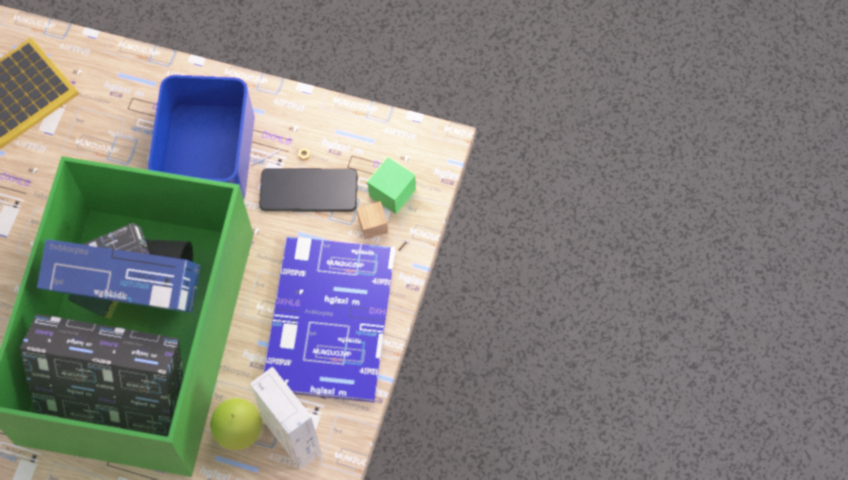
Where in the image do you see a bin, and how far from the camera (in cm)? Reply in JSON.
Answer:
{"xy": [203, 129], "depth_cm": 238.9}

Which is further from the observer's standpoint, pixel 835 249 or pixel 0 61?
pixel 835 249

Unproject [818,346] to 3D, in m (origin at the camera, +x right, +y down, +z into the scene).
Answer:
(0.741, 0.200, 2.895)

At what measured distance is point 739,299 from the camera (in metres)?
2.94

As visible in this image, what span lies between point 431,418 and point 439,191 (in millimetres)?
652

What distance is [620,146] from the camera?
3.07m

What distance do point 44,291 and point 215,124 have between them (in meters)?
0.39

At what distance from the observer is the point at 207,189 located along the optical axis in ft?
7.16

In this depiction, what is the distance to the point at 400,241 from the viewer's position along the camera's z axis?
230.8 cm

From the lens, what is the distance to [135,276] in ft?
6.81

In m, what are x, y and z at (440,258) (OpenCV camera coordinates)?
(0.032, 0.036, 2.983)

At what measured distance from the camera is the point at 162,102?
7.634 feet

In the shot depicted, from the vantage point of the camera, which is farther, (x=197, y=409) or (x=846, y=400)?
(x=846, y=400)

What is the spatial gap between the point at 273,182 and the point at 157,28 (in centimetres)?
98.9

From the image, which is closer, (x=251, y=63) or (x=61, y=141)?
(x=61, y=141)

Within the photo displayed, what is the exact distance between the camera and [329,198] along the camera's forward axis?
2.33m

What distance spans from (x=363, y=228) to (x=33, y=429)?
55.1 cm

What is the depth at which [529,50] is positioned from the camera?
10.394 feet
